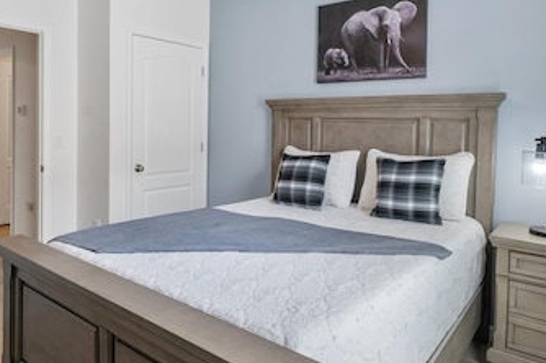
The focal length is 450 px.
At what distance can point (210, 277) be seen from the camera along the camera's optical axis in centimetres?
164

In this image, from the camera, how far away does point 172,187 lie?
4.05 meters

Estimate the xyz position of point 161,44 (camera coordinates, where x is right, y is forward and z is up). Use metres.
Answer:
(-1.00, 3.77, 1.21)

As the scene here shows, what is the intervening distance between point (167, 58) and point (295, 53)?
114 centimetres

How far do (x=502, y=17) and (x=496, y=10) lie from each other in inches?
2.3

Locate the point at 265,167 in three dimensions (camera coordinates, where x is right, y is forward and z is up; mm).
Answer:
(-84, 3955, 140)

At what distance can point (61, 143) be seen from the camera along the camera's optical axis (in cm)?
363

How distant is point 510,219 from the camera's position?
9.47 ft

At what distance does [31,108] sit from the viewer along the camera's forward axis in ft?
13.6

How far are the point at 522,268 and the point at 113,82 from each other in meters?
2.95

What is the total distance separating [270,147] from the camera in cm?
390

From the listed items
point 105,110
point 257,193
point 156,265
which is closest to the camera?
point 156,265

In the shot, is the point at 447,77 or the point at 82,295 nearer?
the point at 82,295

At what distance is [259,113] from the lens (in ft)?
13.0

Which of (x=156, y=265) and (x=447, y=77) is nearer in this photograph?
(x=156, y=265)

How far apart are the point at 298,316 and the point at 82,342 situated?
81cm

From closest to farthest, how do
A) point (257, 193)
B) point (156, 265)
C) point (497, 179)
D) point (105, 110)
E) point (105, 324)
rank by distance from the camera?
point (105, 324)
point (156, 265)
point (497, 179)
point (105, 110)
point (257, 193)

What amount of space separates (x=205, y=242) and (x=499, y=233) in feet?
5.29

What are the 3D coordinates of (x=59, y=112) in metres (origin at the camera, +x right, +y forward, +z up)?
(-1.81, 3.58, 0.59)

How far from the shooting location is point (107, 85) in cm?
338

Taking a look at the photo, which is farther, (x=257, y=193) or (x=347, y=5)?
(x=257, y=193)

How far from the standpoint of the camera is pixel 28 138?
13.9 feet

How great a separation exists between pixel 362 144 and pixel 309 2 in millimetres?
1248
